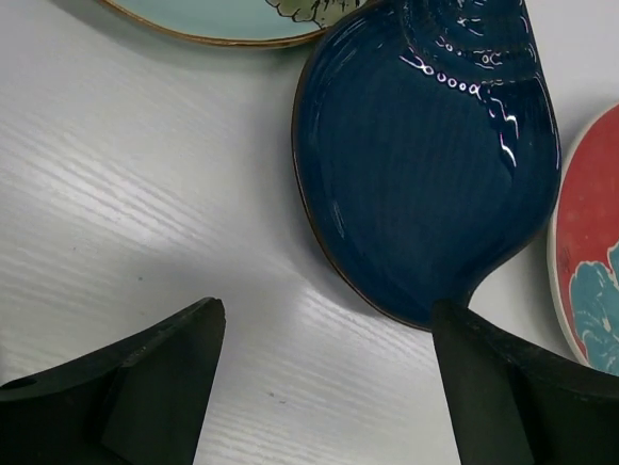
fingertips → the teal plate seen at (209, 21) (inches):
5.2
depth at the navy plate seen at (427, 155) (inches):
8.3
the navy plate seen at (427, 155) side relative to gripper (left/right):
right
